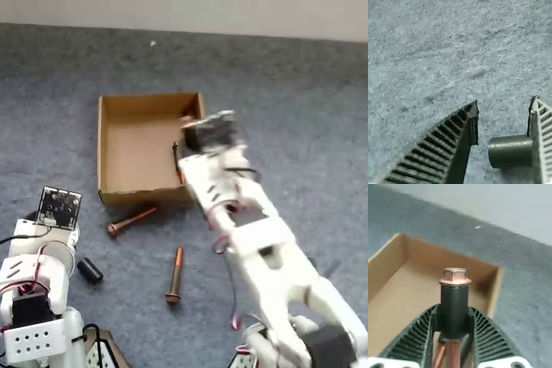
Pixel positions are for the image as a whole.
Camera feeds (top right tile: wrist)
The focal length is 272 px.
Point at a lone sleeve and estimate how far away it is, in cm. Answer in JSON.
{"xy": [511, 151], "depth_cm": 15.1}
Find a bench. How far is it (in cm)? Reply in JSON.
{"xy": [421, 12], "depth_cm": 24.7}
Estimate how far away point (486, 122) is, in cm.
18.0
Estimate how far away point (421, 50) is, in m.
0.229
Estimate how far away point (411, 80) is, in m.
0.220
